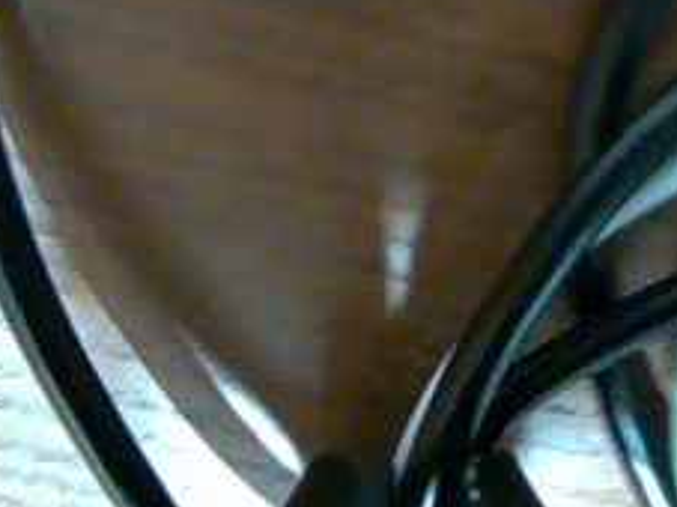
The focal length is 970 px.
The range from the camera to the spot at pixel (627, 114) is 81 mm.
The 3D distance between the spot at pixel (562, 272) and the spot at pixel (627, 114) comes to 15 mm.
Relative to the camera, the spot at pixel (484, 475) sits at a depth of 87 mm.
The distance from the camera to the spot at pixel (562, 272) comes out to 86 mm.
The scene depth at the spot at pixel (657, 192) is 84 mm.
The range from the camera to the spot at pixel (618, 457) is 99 mm.
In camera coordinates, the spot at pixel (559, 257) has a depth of 85 mm.
